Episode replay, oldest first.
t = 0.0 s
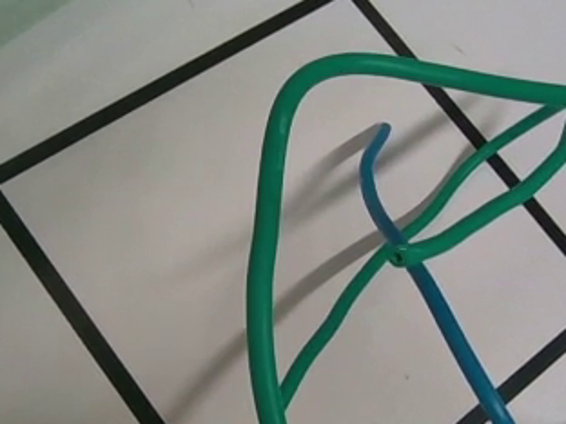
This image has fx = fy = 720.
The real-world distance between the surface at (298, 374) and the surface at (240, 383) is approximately 0.012 m.
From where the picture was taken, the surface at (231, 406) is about 0.140 m away.
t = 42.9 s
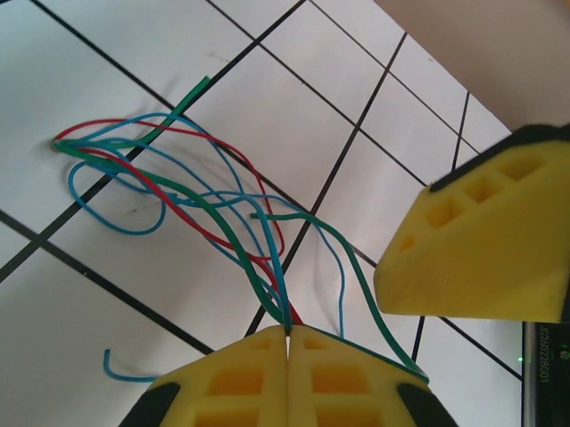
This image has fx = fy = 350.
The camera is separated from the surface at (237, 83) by 0.236 m.
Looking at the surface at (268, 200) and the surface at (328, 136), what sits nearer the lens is the surface at (268, 200).
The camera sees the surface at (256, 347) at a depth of 0.079 m.
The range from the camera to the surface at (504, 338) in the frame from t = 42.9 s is 0.262 m.
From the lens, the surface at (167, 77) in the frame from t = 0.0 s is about 0.166 m away.
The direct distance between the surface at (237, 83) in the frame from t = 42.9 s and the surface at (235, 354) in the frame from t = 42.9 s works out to 0.200 m.
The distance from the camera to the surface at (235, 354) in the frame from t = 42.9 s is 0.075 m.
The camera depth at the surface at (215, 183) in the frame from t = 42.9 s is 0.197 m.
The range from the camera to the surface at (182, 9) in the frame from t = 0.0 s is 0.173 m.
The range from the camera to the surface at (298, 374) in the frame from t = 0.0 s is 0.145 m.
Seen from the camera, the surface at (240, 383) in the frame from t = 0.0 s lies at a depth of 0.142 m.
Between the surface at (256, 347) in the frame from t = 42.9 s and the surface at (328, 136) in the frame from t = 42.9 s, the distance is 0.202 m.
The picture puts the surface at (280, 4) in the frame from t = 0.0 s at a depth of 0.179 m.
